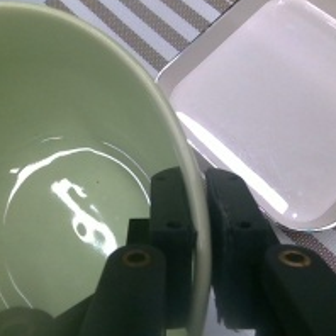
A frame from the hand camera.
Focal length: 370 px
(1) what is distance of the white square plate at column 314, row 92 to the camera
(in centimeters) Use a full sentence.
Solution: The camera sees the white square plate at column 314, row 92 at a depth of 26 cm.
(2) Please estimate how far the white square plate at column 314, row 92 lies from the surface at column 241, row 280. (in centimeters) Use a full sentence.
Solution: Taking depth into account, the white square plate at column 314, row 92 and the surface at column 241, row 280 are 21 cm apart.
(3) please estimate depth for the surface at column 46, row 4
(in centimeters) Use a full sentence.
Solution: As far as I can tell, the surface at column 46, row 4 is 32 cm from the camera.
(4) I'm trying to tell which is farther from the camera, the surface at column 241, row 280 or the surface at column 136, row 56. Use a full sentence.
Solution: Of the two, the surface at column 241, row 280 and the surface at column 136, row 56, the farther is the surface at column 136, row 56.
